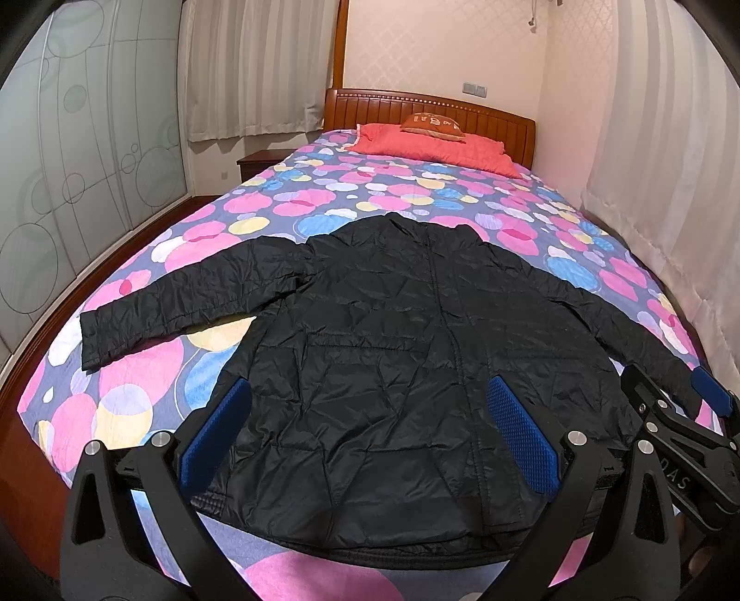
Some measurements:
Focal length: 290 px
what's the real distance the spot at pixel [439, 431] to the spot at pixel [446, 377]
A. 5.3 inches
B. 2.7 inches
B
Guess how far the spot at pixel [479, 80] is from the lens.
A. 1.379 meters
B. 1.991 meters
A
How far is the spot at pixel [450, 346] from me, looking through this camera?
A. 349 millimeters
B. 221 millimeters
A
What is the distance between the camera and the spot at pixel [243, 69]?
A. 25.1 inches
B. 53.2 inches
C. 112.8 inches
B
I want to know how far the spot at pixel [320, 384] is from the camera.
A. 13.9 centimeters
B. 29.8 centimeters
B
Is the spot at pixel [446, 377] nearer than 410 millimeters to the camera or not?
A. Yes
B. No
A
